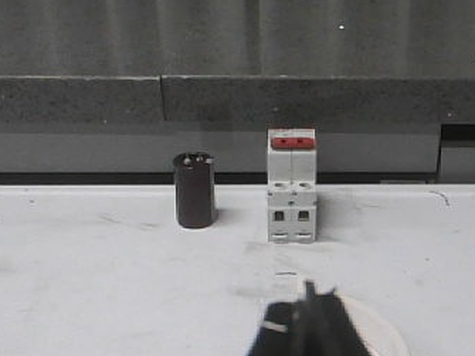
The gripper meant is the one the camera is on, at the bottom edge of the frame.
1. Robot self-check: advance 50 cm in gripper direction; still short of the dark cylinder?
no
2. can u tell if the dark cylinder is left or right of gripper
Left, judging by the image.
